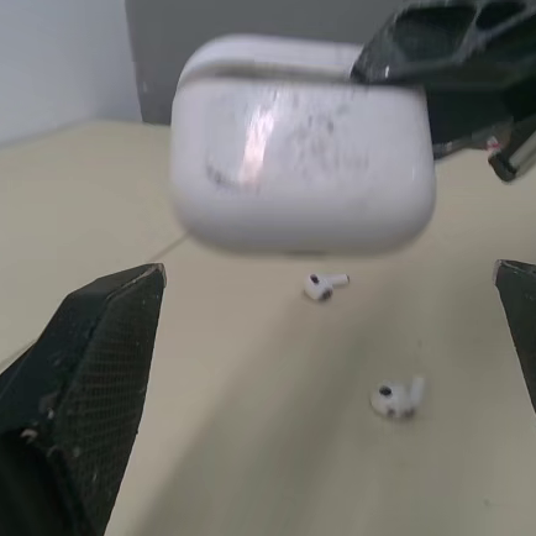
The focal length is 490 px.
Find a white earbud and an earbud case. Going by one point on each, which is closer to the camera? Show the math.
White earbud: at (397, 400), depth ≈ 20.4 cm
Earbud case: at (295, 158), depth ≈ 8.3 cm
Comparison: 8.3 < 20.4
Closer: earbud case
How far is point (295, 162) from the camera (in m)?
0.08
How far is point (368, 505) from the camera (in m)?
0.17
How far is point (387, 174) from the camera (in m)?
0.09
